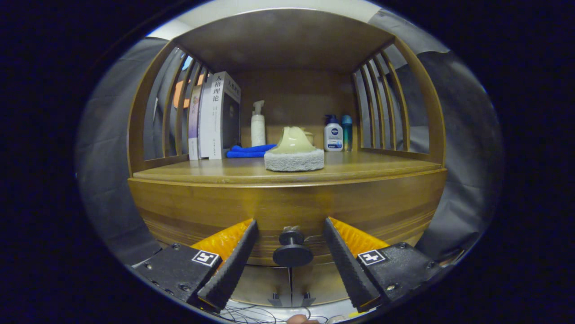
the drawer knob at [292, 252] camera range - 4.0 inches.
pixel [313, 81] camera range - 17.5 inches.
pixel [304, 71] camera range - 17.1 inches.
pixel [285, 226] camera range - 5.4 inches.
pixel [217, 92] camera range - 11.1 inches.
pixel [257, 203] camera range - 5.2 inches.
